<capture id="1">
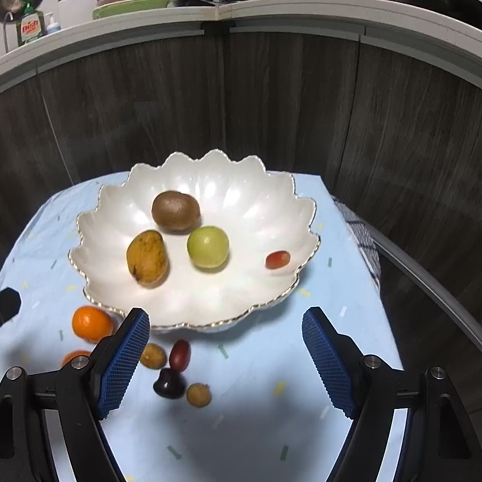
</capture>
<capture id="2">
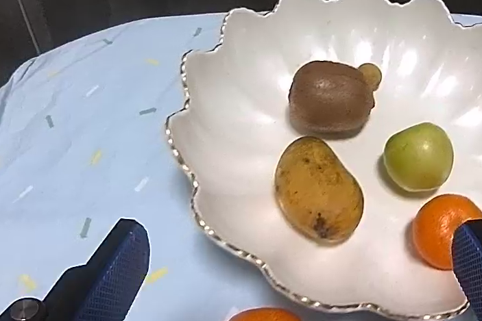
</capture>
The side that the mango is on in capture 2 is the right.
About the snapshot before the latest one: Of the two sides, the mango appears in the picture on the left.
